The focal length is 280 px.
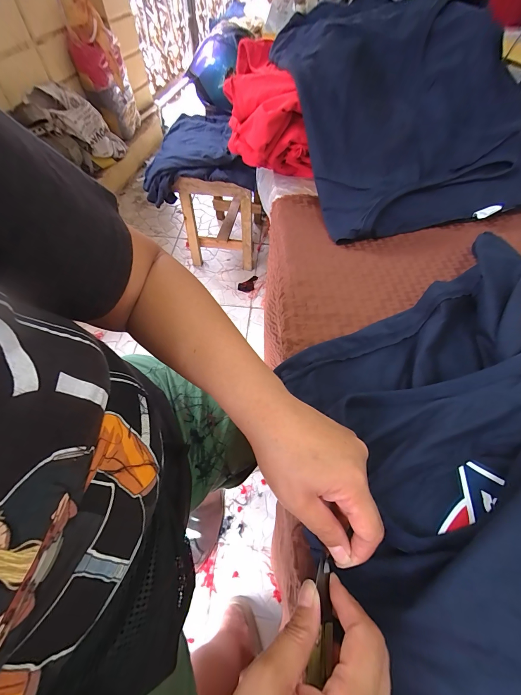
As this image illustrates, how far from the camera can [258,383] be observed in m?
0.21

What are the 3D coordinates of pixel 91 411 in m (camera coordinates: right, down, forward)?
(-0.106, 0.041, 0.180)

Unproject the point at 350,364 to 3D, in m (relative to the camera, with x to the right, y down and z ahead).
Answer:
(0.101, 0.019, 0.309)

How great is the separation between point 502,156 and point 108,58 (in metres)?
1.92

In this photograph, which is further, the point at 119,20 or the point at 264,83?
the point at 119,20

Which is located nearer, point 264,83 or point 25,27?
point 264,83

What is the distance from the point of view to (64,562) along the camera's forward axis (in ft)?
0.57

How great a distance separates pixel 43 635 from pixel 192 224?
131.1cm

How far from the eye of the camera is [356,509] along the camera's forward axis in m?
0.18

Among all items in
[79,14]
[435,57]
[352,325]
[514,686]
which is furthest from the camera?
[79,14]

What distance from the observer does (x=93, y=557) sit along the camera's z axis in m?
0.19

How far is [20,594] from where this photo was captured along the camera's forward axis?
0.455 ft

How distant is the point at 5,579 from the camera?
0.14 meters

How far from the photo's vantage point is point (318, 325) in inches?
13.53

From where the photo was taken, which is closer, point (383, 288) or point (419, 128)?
point (383, 288)

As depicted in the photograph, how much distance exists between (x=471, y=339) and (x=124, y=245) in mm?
377

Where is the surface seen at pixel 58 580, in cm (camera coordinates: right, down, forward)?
(-12.1, 14.1, 16.9)

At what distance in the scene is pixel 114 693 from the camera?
0.645 feet

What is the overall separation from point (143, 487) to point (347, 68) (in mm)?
699

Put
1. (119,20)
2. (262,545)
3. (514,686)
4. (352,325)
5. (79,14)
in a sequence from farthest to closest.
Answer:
(119,20), (79,14), (262,545), (352,325), (514,686)

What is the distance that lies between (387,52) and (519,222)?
0.35 m

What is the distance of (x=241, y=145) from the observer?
506mm

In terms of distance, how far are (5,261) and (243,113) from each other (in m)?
0.49
